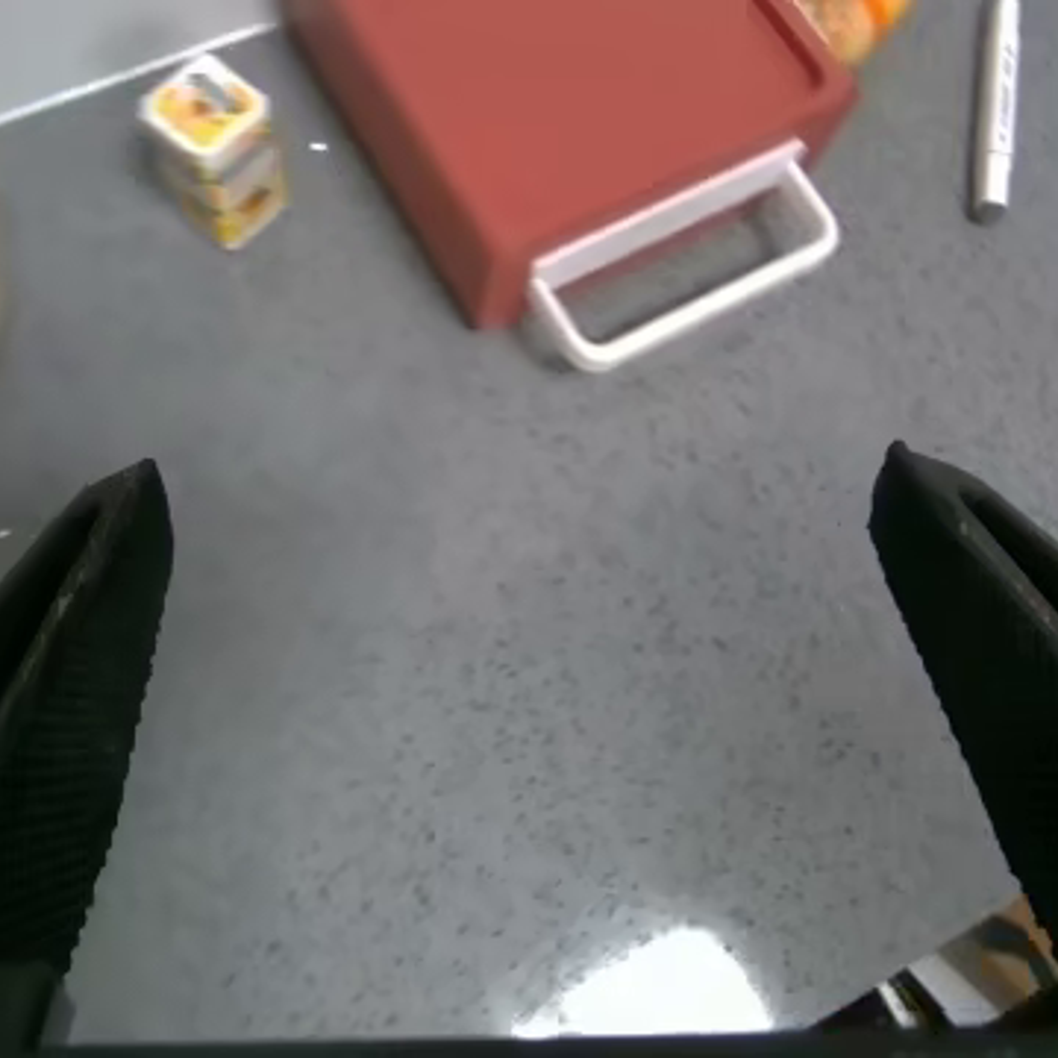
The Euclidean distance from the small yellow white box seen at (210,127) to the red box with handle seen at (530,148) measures 13.9 cm.
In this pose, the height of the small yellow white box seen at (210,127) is 7.9 cm.
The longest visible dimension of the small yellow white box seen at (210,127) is 8.0 cm.
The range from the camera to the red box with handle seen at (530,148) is 41.9 cm.
